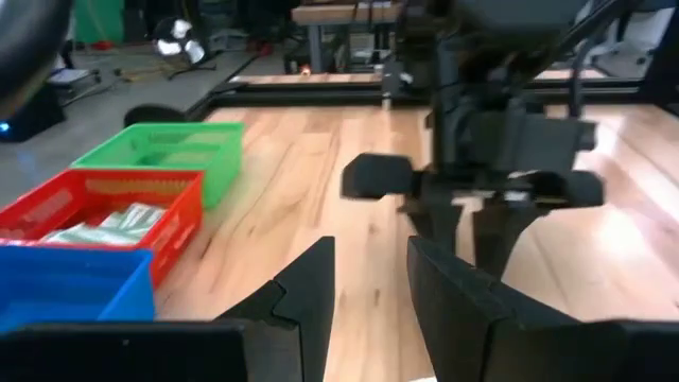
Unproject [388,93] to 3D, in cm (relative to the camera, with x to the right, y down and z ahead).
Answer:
(7.8, -16.7, 57.0)

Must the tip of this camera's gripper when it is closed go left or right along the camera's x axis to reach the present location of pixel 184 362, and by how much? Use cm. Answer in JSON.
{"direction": "left", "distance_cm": 2.7}

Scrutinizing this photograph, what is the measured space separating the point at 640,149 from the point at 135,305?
22.11 inches

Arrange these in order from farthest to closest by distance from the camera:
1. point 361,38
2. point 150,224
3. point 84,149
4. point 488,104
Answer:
1. point 361,38
2. point 84,149
3. point 150,224
4. point 488,104

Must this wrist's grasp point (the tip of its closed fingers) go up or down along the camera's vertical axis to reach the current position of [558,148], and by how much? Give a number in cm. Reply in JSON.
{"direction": "up", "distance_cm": 4.5}

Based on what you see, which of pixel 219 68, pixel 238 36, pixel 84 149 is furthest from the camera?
pixel 238 36

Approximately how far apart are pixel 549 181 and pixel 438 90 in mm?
98

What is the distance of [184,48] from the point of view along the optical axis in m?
3.647

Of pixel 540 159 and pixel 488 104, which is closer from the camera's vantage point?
pixel 540 159

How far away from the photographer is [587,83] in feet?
1.873

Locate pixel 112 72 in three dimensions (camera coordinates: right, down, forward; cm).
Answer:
(-260.8, -138.8, 387.9)

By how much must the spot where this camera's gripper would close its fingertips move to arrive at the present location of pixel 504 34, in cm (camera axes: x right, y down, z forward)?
(7.0, -9.8, 5.8)

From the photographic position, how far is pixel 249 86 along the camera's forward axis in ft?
2.145

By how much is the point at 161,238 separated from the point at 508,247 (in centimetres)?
26.3

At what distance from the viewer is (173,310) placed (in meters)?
0.266

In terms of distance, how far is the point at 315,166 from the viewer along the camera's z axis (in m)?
0.435

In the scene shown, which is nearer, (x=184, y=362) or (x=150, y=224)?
(x=184, y=362)

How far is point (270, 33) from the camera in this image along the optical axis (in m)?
4.035

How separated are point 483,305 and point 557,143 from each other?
165 millimetres

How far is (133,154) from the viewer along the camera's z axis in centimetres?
42.5

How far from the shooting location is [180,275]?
0.972 feet

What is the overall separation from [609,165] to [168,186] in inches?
19.31

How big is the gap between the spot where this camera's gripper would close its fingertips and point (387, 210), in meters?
0.246

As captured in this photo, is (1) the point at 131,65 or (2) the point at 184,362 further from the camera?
(1) the point at 131,65

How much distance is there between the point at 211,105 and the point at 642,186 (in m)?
0.625

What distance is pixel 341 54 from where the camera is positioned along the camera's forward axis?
8.597 ft

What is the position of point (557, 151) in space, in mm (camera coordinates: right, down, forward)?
(121, -24, 191)
